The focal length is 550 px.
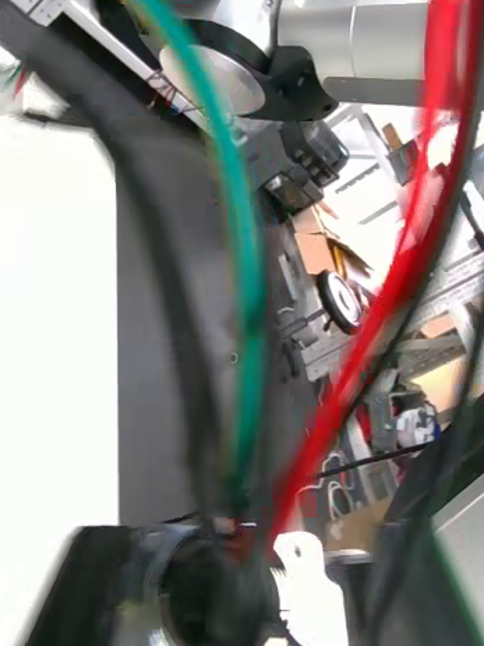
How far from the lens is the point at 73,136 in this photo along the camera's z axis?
81.6cm

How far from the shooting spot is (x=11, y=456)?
51.0 centimetres

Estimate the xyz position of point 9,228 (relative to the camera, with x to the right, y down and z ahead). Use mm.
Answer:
(-265, -109, 628)

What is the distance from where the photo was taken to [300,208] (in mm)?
3007

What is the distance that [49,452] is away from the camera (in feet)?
1.784

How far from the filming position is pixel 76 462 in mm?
565

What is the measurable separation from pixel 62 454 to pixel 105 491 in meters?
0.062

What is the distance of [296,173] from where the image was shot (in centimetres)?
275.8

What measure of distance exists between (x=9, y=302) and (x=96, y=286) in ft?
0.456

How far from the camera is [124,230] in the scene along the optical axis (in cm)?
82.6

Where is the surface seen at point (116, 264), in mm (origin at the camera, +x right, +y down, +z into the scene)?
(-173, -82, 761)

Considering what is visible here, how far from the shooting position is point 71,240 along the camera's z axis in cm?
70.6

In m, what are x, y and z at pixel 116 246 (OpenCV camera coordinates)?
(-0.177, -0.110, 0.780)

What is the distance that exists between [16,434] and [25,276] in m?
0.183

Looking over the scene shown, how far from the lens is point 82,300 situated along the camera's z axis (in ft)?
2.207

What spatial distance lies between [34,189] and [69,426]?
31.1 centimetres

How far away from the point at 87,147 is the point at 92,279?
0.255 metres
